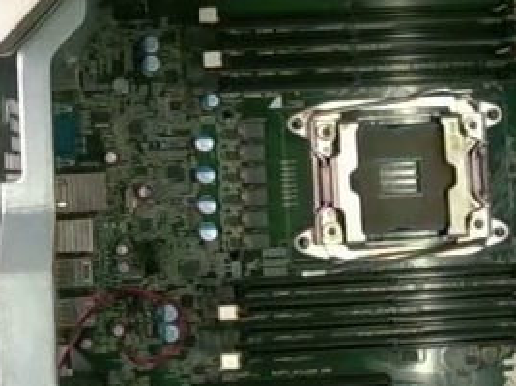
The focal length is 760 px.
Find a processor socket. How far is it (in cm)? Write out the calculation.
Pixel: (399, 176)
Opposite edges: (314, 180), (486, 172)
Apparent span = √((486 - 314)² + (180 - 172)²) = 172 px
True span ≈ 8.2 cm
Distance = focal length × true span / apparent span = 760 × 8.2 / 172 = 36.2 cm
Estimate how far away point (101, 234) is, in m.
0.355
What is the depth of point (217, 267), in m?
0.357
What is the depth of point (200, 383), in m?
0.355
